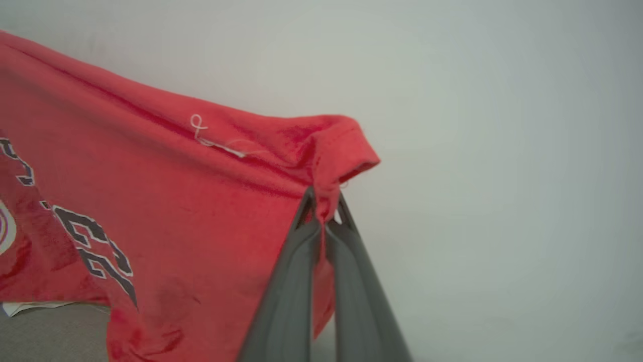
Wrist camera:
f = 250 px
The spot at (475, 305) and the spot at (531, 220): which one is nearer to the camera?
[A] the spot at (475, 305)
[B] the spot at (531, 220)
B
Check: the spot at (417, 302) nearer than 20cm to camera?
[A] No
[B] Yes
A
Distance of the spot at (415, 292) from the lens?
[A] 59.8cm
[B] 31.7cm
B
how far is it the spot at (475, 305) to the spot at (415, 292)
[A] 8.1cm
[B] 3.9cm
[C] 1.9cm
A
